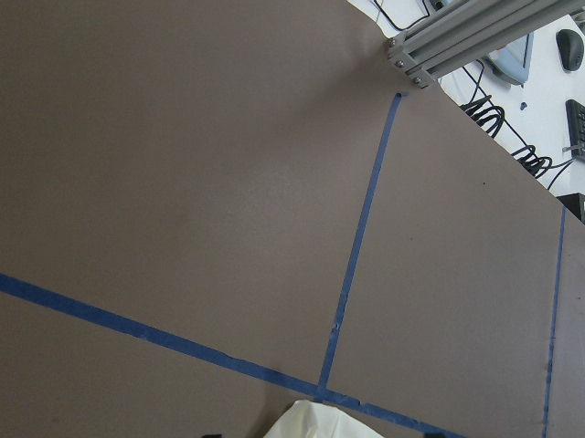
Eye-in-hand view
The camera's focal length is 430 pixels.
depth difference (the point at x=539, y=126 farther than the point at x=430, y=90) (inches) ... 15.2
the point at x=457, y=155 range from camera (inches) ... 21.8
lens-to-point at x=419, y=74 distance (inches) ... 19.8
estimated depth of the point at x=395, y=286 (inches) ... 17.8
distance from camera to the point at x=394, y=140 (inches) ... 19.2
